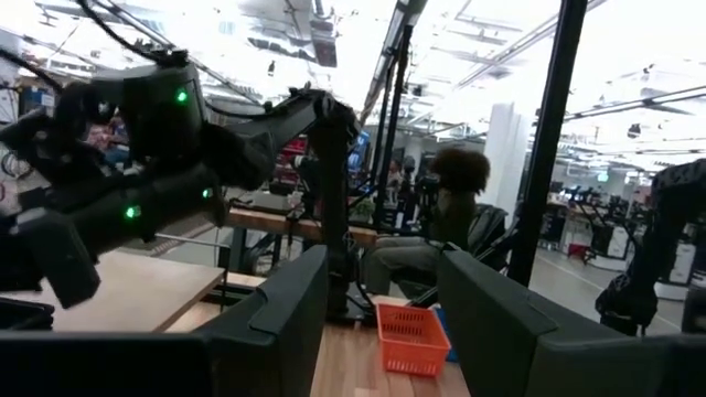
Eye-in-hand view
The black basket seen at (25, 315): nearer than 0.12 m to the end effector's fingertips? nope
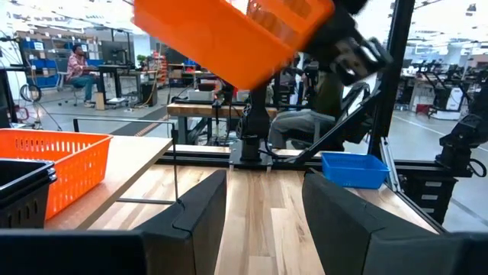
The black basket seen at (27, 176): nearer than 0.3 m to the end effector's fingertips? yep
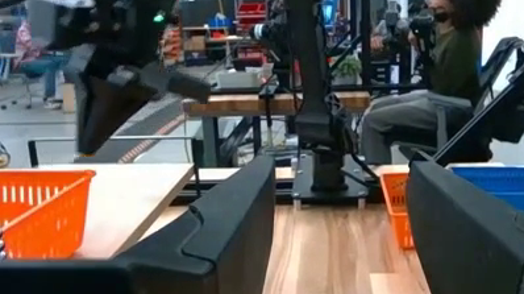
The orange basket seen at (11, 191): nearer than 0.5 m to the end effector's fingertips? yep
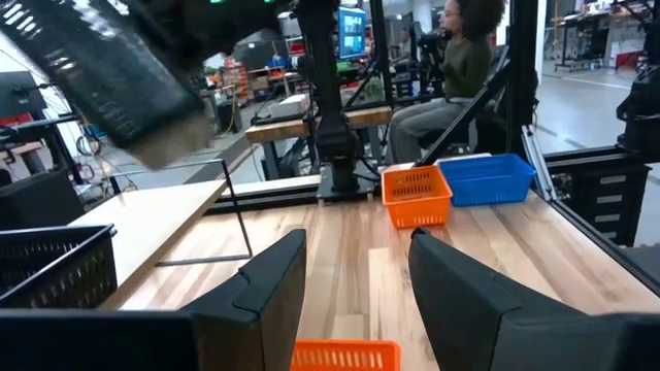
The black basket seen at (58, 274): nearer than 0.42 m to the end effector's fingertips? yep
